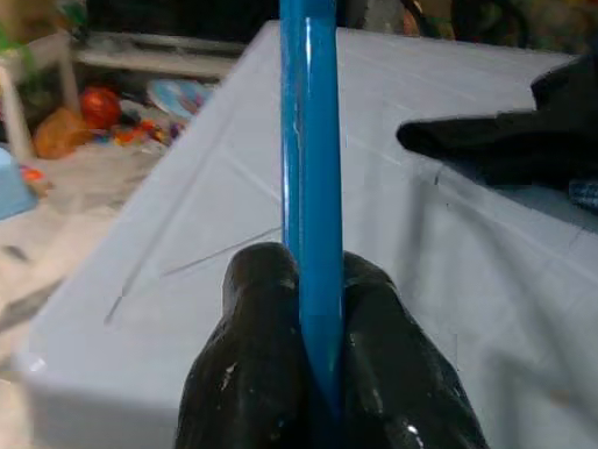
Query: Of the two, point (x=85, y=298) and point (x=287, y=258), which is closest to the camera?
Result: point (x=287, y=258)
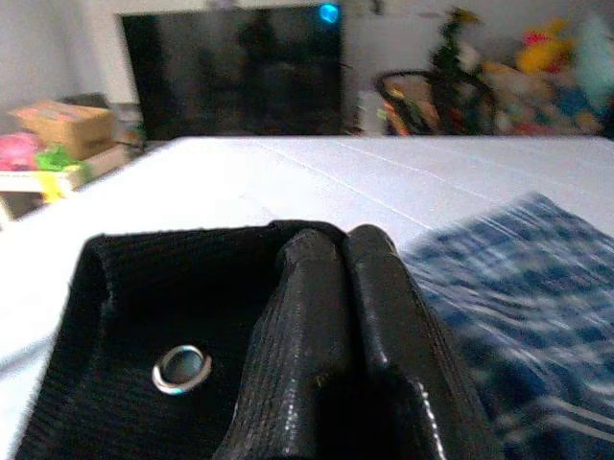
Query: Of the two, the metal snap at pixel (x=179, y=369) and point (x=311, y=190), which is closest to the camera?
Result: metal snap at pixel (x=179, y=369)
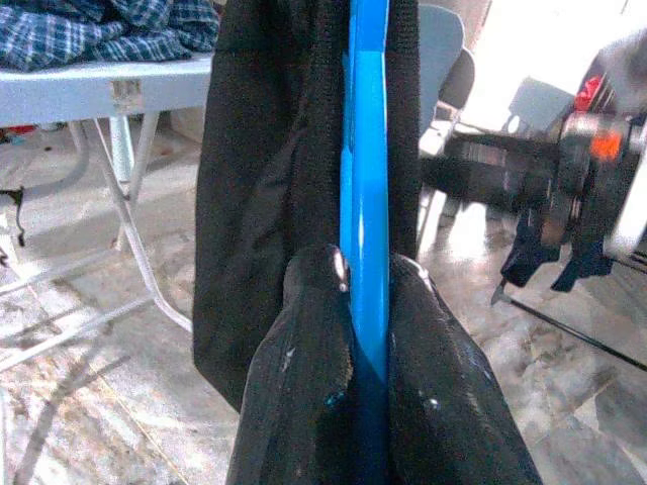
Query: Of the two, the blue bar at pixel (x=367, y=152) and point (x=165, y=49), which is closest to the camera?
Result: blue bar at pixel (x=367, y=152)
